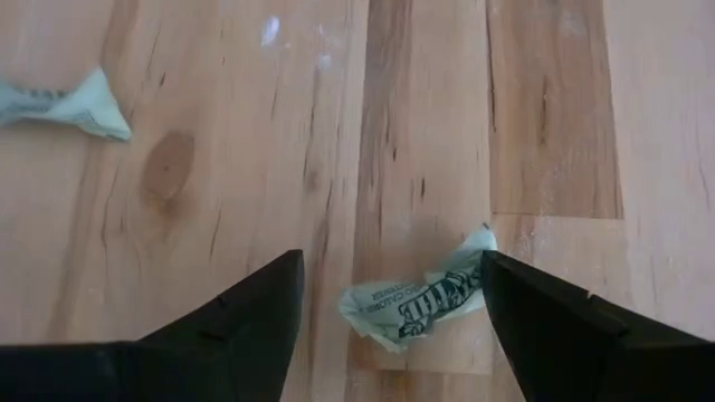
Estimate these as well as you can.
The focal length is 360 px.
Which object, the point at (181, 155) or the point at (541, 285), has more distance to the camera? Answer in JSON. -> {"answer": "point at (181, 155)"}
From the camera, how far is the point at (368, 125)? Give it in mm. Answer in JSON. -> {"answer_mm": 126}
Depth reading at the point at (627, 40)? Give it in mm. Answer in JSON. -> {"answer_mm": 131}
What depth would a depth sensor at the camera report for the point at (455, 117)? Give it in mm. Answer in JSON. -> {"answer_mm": 126}
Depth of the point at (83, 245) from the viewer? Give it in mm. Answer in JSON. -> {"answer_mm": 118}
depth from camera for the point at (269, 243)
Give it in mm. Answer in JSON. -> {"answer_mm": 117}
